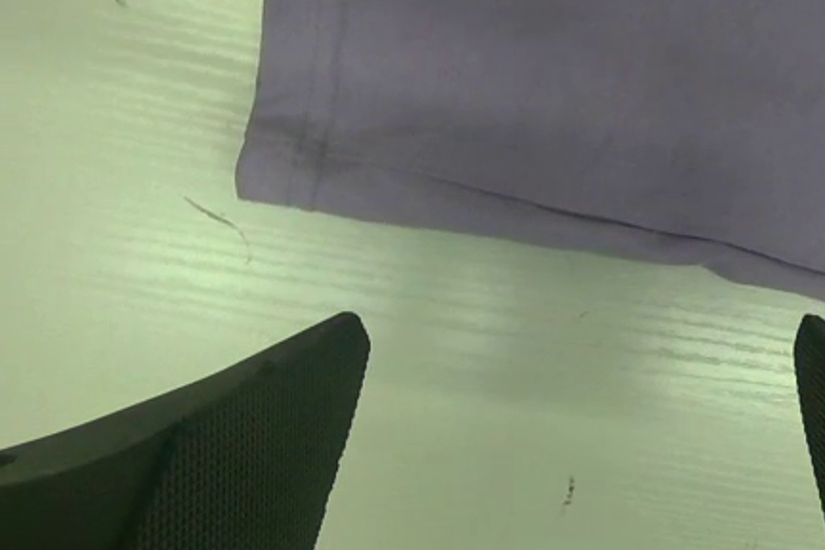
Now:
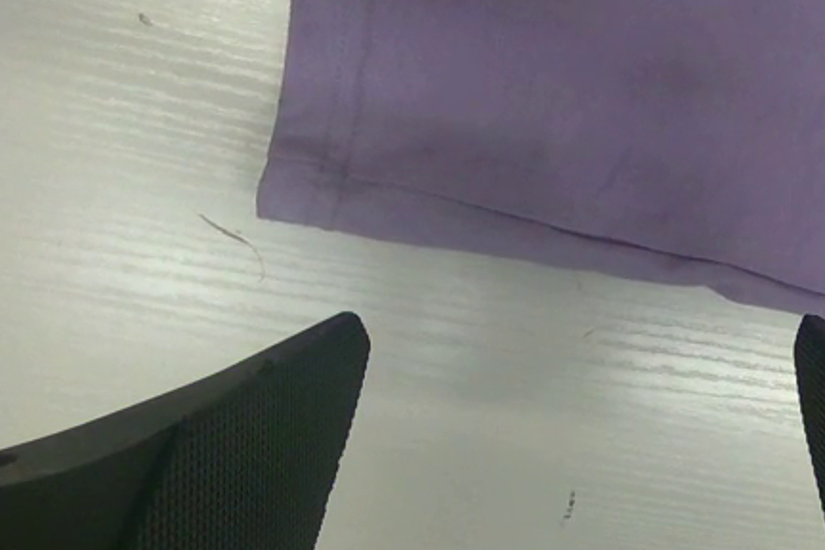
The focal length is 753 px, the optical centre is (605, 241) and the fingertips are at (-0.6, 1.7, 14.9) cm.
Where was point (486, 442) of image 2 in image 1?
[484, 428]
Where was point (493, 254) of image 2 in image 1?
[479, 234]
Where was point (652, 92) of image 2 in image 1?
[638, 65]
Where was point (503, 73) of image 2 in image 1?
[482, 48]
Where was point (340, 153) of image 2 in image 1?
[319, 132]
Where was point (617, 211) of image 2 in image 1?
[605, 188]
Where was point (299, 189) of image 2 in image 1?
[278, 169]
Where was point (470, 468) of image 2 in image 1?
[470, 455]
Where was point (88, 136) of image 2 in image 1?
[69, 119]
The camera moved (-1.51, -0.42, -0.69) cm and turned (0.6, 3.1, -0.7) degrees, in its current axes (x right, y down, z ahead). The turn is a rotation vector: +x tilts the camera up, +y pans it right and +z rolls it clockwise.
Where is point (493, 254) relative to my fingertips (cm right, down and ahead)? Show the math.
Match in image 1: (479, 234)
Lens distortion: small
Without the rotation = (479, 234) rotated by (-0.6, -3.1, 0.7) degrees = (437, 240)
Disparity in x = 437 − 493 = -56 px
Pixels from centre = 437 − 605 = -168 px
Depth = (focal length × move right − pixels from centre × move ahead) ÷ disparity = (753 × (-1.51) − (-168) × (-0.69)) ÷ (-56) = (-1137.03 − 115.92) ÷ (-56) = -1252.95 ÷ (-56) = 22.4 cm
Right of the camera = (x − centre x) × depth ÷ focal length = (493 − 605) × 22.4 ÷ 753 = -3.3 cm
Down from the camera = (y − centre y) × depth ÷ focal length = (254 − 241) × 22.4 ÷ 753 = 0.4 cm
From the fingertips = (right, down, depth) − fingertips = (-3.3, 0.4, 22.4) − (-0.6, 1.7, 14.9) = (-2.7, -1.3, 7.5) cm
Would the fingertips close on that exact spot? no
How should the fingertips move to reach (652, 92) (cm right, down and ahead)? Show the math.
Match in image 1: (638, 65)
Lens distortion: small
Without the rotation = (638, 65) rotated by (-0.6, -3.1, 0.7) degrees = (599, 74)
Disparity in x = 599 − 652 = -53 px
Pixels from centre = 599 − 605 = -6 px
Depth = (focal length × move right − pixels from centre × move ahead) ÷ disparity = (753 × (-1.51) − (-6) × (-0.69)) ÷ (-53) = (-1137.03 − 4.14) ÷ (-53) = -1141.17 ÷ (-53) = 21.5 cm
Right of the camera = (x − centre x) × depth ÷ focal length = (652 − 605) × 21.5 ÷ 753 = 1.3 cm
Down from the camera = (y − centre y) × depth ÷ focal length = (92 − 241) × 21.5 ÷ 753 = -4.3 cm
From the fingertips = (right, down, depth) − fingertips = (1.3, -4.3, 21.5) − (-0.6, 1.7, 14.9) = (1.9, -6.0, 6.6) cm
Would the fingertips close on that exact spot? no
